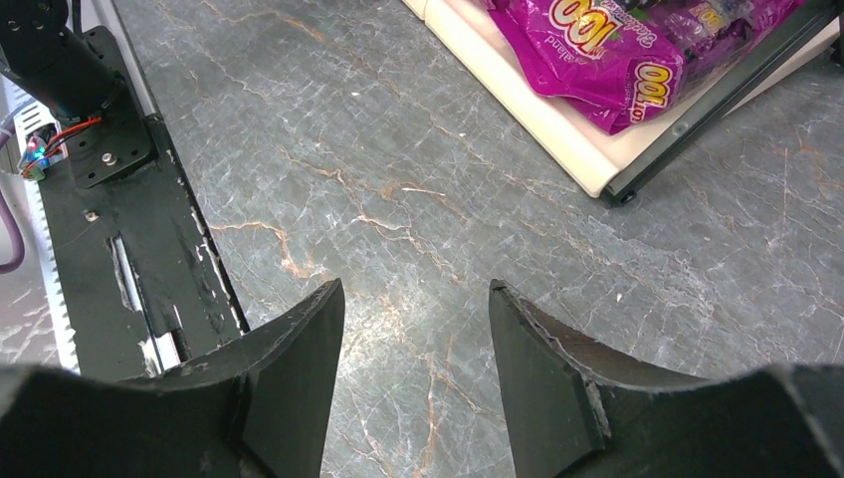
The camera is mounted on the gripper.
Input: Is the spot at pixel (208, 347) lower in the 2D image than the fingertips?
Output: Yes.
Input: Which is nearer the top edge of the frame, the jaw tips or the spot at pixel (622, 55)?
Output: The spot at pixel (622, 55).
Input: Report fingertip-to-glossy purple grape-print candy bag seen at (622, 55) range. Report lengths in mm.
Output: 227 mm.
